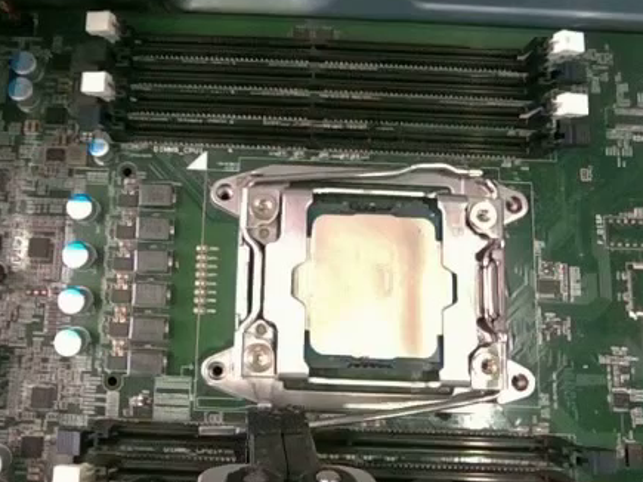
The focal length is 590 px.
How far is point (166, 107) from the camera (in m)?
0.191
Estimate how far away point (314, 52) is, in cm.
19.4
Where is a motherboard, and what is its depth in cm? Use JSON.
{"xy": [194, 218], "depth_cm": 18.9}
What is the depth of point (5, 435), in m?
0.177
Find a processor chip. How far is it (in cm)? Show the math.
Location: (371, 284)
Opposite edges: (296, 286), (451, 286)
Size in pixels = 451 - 296 = 155 px
Physical size ≈ 4.8 cm
Depth = focal length × physical size / size in pixels = 590 × 4.8 / 155 = 18.3 cm
